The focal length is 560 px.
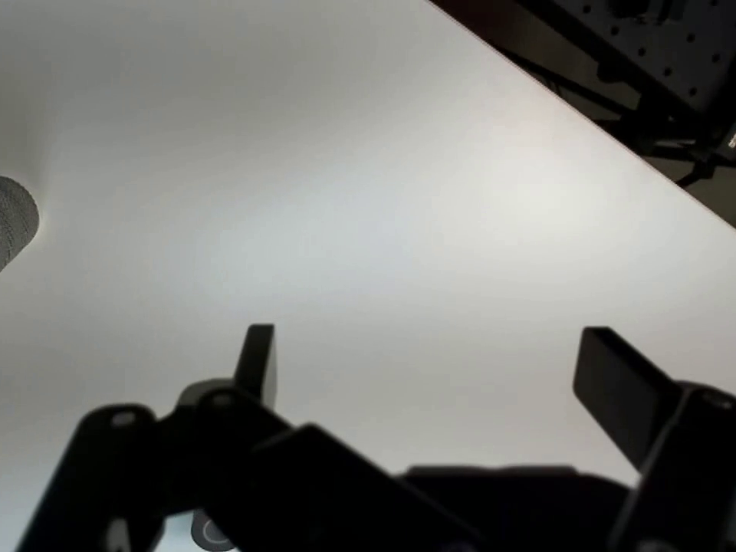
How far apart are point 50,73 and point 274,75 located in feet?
0.556

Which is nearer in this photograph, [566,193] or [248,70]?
[248,70]

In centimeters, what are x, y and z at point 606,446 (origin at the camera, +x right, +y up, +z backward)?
(25.5, -18.4, -62.9)

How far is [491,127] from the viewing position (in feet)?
1.621

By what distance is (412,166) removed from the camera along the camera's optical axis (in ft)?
1.611

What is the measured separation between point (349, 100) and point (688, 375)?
0.457m

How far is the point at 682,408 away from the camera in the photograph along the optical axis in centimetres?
11.9

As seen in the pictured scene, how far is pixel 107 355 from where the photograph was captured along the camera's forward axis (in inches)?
19.18

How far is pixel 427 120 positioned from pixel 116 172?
26.1 centimetres

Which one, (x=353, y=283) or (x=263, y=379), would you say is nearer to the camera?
(x=263, y=379)

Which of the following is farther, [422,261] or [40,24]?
[422,261]

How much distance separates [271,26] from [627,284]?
16.07 inches

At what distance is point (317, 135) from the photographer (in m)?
0.467

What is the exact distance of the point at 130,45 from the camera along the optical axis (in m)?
0.418

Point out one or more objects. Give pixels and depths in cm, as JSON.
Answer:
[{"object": "cup", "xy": [2, 211], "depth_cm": 36.5}]

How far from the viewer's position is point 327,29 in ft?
1.453

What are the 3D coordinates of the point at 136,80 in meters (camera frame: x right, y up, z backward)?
(-0.180, 0.152, -0.426)

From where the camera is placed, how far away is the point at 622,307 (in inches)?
22.72
